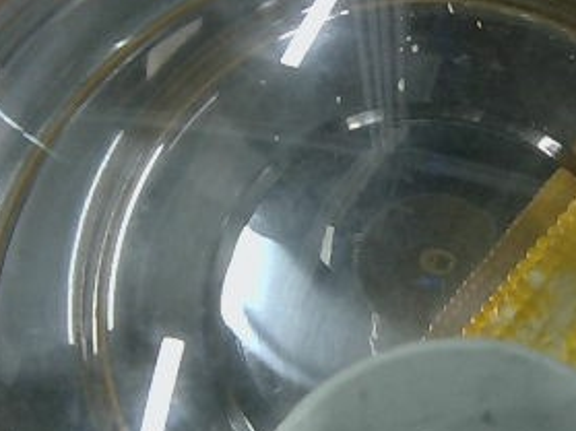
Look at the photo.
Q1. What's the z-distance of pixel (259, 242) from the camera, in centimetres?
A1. 28.2 centimetres

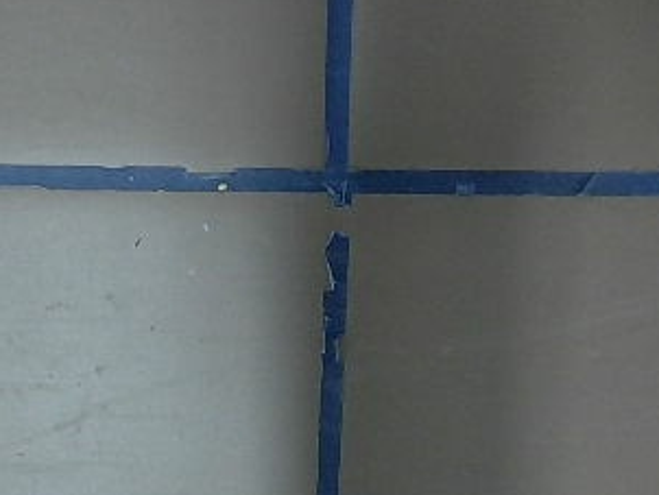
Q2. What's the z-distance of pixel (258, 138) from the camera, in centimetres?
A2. 41.7 centimetres

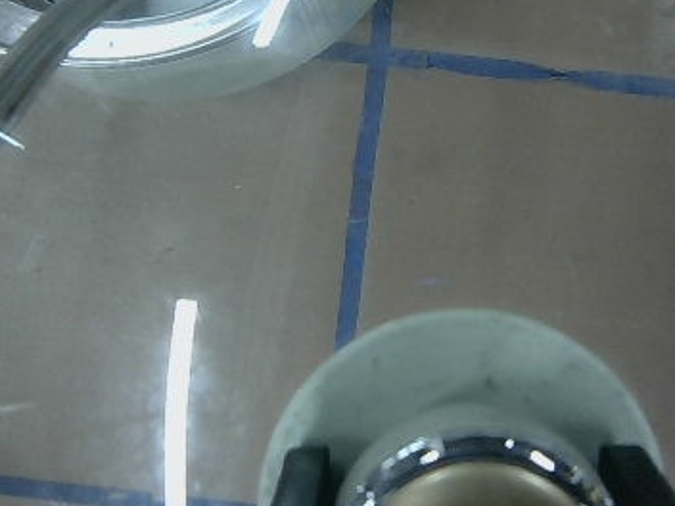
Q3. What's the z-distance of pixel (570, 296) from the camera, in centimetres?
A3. 44.8 centimetres

